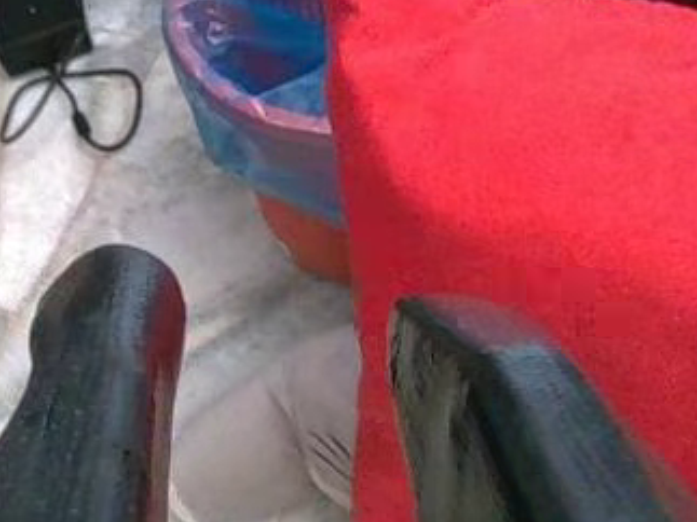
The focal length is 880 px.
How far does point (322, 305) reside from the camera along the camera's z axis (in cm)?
75.8

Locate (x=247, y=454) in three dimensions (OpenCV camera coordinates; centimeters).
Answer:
(-7.5, 14.0, 63.7)

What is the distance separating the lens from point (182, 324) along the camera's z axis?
0.322ft

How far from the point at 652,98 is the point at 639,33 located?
0.019 meters

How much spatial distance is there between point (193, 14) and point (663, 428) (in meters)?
0.447

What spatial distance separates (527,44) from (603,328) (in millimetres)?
74

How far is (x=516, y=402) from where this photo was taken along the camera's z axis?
0.241 ft

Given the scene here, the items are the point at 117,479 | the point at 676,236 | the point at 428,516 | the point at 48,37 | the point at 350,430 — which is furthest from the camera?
the point at 48,37

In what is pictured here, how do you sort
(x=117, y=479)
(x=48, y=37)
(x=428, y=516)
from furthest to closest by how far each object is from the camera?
(x=48, y=37) > (x=428, y=516) > (x=117, y=479)

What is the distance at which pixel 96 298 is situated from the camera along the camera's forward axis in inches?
3.41

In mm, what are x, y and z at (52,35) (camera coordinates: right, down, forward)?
(-309, -236, 891)

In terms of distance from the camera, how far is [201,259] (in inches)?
30.85

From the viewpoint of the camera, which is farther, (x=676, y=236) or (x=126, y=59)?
(x=126, y=59)

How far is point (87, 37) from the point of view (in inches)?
36.16

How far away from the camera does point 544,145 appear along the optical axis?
0.735 ft

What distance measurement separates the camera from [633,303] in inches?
8.69

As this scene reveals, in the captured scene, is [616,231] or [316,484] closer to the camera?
[616,231]

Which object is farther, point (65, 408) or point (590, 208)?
point (590, 208)

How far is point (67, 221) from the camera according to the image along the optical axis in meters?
0.810

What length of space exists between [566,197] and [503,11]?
0.053m

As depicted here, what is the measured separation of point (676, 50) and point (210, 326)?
1.877ft

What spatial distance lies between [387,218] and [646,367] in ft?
0.251

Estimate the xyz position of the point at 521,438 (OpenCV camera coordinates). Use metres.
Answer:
(0.013, 0.014, 0.070)
